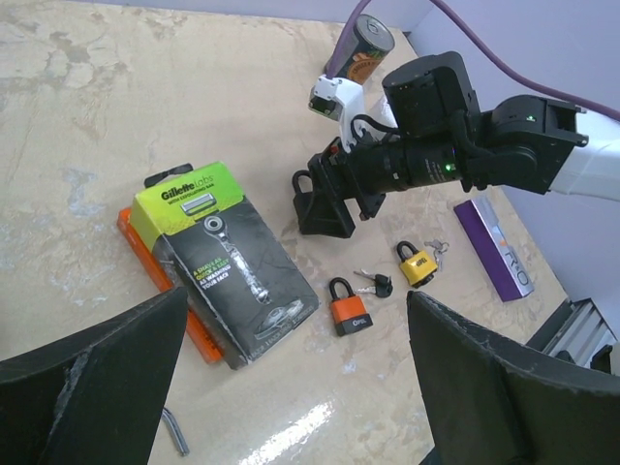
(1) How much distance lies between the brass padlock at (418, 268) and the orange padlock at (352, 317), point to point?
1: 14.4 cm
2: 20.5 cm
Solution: 1
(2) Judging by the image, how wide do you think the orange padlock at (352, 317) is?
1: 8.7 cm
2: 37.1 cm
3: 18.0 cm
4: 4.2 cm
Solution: 4
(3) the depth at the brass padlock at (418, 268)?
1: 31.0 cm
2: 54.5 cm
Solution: 2
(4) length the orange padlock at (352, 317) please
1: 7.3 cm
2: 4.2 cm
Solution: 1
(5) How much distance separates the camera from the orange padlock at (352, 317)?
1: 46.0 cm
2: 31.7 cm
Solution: 1
